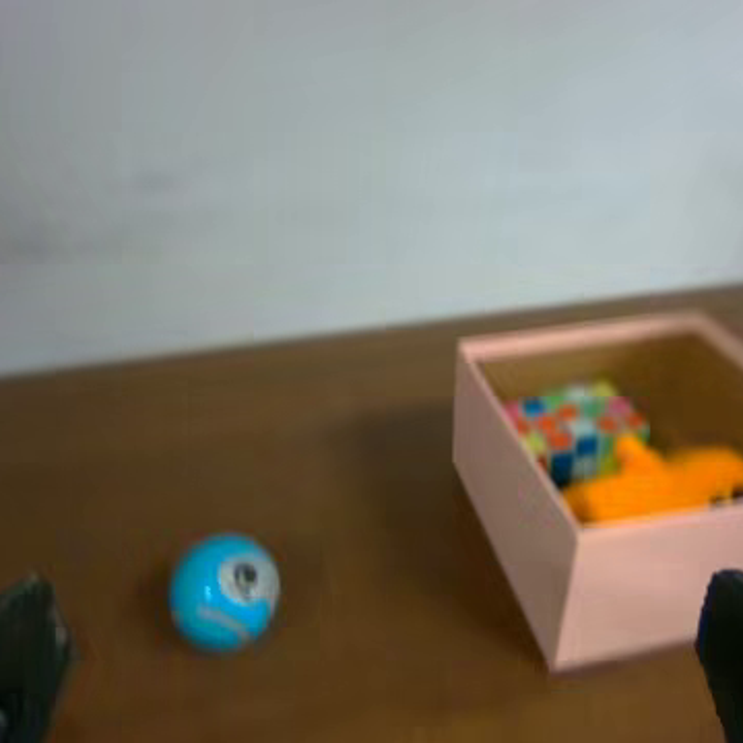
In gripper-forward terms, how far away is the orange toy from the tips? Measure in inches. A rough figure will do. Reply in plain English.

The orange toy is 10 inches ahead.

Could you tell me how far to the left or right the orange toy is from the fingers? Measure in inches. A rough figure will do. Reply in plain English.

Probably 7 inches right.

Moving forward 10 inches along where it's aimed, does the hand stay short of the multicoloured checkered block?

yes

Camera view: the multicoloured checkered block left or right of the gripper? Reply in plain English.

Right, that's it.

